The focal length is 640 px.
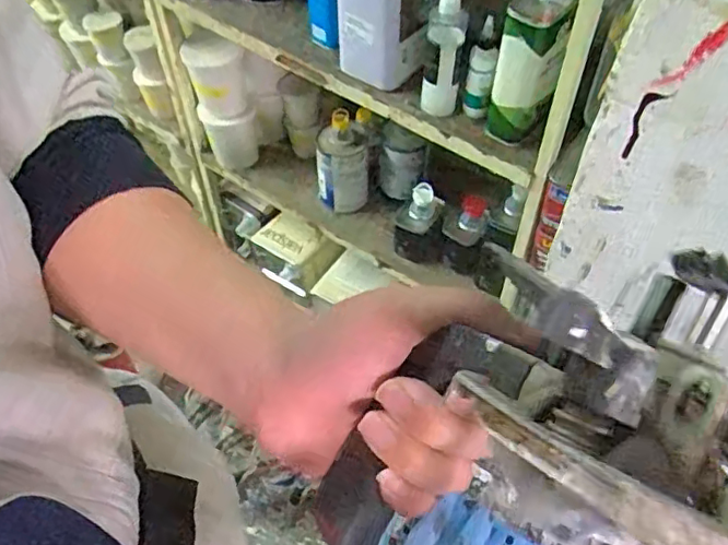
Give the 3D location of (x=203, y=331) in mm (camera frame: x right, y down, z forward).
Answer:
(-78, 30, 317)

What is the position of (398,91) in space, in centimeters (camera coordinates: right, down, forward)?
(5.1, -24.7, 93.7)

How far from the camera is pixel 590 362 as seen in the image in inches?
6.56

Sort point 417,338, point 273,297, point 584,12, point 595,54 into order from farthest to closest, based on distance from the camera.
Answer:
1. point 595,54
2. point 584,12
3. point 273,297
4. point 417,338

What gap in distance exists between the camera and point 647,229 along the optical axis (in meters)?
0.388

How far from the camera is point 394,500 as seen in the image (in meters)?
0.271

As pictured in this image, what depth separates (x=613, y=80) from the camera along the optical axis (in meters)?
0.345

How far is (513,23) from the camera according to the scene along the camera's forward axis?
0.766m

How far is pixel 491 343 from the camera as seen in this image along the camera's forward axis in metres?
0.233

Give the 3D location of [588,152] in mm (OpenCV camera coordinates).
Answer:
(134, -69, 388)

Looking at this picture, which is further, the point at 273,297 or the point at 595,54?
the point at 595,54

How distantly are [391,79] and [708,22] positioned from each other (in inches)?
26.03

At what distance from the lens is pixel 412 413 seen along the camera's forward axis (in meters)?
0.261

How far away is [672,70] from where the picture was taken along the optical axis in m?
0.317

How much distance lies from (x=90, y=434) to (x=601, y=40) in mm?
736

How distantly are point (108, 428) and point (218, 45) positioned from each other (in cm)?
84.9

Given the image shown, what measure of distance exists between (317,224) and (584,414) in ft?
3.743

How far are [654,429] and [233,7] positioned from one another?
95.9 cm

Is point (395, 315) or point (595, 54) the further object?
point (595, 54)

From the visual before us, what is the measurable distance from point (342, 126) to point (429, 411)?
97.8 cm

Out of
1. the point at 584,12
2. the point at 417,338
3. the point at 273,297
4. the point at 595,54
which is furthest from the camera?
the point at 595,54

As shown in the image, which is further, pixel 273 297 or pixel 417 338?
pixel 273 297

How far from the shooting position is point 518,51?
0.797 m
